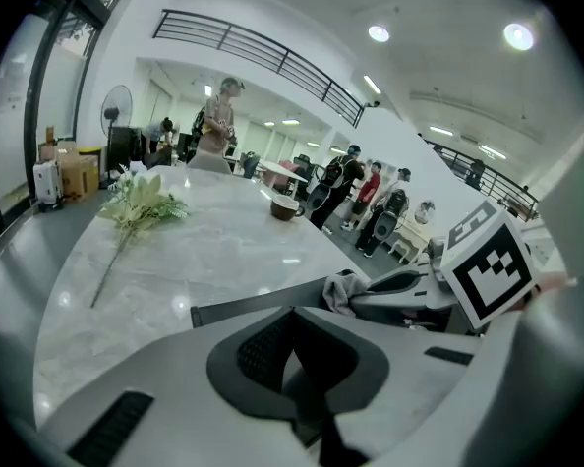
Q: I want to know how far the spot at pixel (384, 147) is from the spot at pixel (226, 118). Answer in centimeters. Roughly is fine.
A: 384 cm
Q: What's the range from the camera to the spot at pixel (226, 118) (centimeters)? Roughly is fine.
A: 135 cm
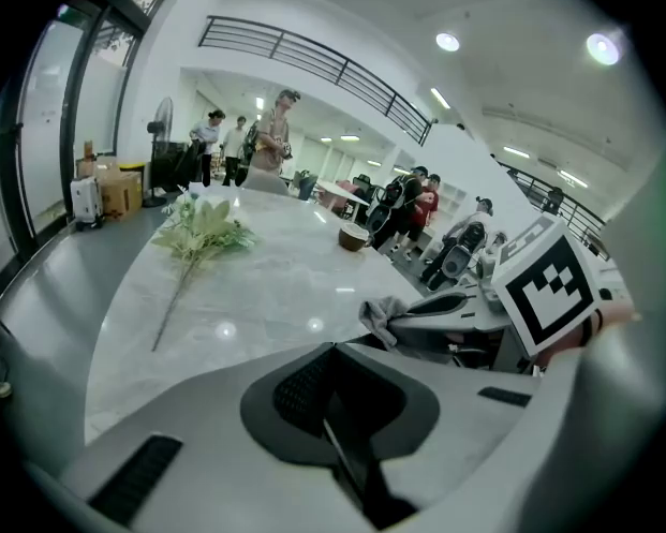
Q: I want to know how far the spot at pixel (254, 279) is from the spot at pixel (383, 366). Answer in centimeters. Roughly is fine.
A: 26 cm
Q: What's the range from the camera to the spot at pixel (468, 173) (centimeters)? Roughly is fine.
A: 272 cm
